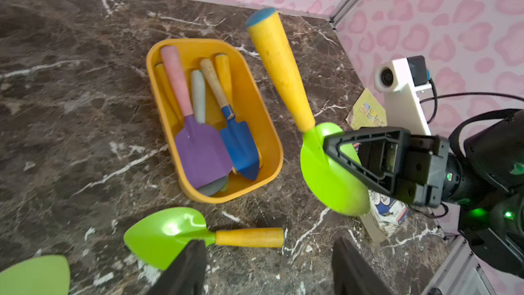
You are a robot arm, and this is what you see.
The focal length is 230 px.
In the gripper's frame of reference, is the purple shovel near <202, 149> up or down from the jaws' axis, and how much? down 0.109 metres
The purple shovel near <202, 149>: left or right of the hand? left
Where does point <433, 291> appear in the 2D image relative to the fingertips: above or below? below
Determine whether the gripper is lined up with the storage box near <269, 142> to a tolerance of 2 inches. no
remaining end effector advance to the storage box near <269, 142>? 0.273 metres
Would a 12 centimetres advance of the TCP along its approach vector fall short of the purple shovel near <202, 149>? yes
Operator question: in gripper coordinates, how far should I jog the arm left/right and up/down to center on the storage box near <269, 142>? right 0.001 metres, down 0.124 metres
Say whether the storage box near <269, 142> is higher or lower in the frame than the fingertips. higher
